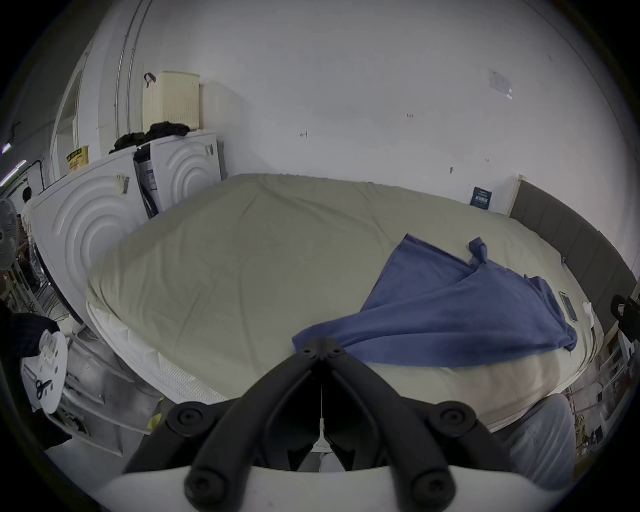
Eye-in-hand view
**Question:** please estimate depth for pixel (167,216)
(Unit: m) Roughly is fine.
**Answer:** 0.59

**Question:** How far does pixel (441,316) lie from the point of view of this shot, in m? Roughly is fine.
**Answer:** 0.28

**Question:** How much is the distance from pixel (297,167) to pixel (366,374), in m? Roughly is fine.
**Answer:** 1.30

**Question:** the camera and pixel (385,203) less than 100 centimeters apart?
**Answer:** yes

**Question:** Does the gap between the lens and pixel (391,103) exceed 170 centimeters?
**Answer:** no

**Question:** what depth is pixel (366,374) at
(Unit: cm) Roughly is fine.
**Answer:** 7

